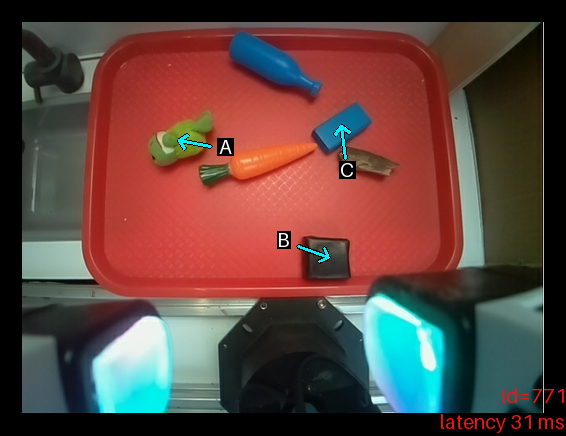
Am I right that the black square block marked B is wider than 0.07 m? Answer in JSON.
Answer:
{"result": false}
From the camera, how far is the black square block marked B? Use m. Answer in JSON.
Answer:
{"result_m": 0.266}
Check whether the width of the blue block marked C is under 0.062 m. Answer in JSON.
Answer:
{"result": true}
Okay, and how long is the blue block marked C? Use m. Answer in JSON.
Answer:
{"result_m": 0.064}
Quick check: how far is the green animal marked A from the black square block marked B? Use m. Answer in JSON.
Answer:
{"result_m": 0.186}
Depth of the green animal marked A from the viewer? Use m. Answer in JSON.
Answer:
{"result_m": 0.262}
